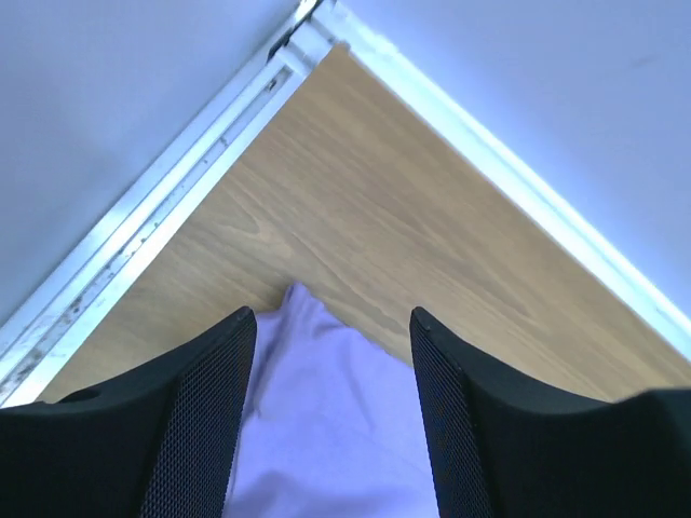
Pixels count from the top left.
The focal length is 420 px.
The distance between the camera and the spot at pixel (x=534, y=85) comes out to 28.0 centimeters.
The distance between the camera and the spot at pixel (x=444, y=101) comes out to 34.1 centimeters.
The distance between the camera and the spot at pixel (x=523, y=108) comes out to 30.4 centimeters.
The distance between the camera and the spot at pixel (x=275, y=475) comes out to 28.3 centimeters.
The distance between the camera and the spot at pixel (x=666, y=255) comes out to 34.6 centimeters.
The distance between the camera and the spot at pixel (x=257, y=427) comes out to 28.3 centimeters.
